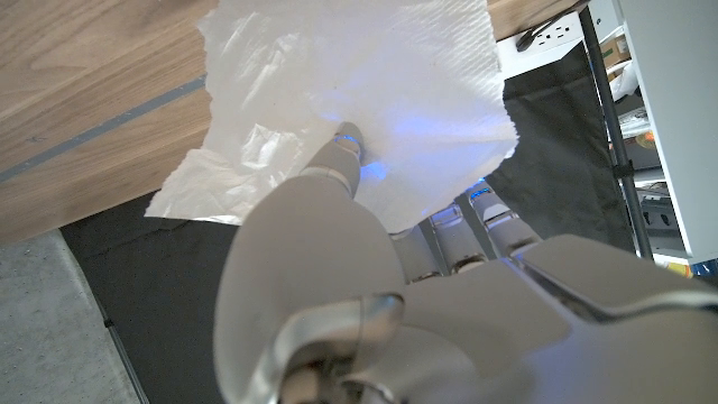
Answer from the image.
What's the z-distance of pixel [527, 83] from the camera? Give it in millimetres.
It's about 568 millimetres away.
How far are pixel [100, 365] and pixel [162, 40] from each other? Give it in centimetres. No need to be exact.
Close to 109 centimetres.
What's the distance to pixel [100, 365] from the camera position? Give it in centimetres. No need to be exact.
Somewhere near 83 centimetres.
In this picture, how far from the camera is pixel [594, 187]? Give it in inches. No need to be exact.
It's 23 inches away.
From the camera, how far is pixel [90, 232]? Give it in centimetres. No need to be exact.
Maybe 81 centimetres.
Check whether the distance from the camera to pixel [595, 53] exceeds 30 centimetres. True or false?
True
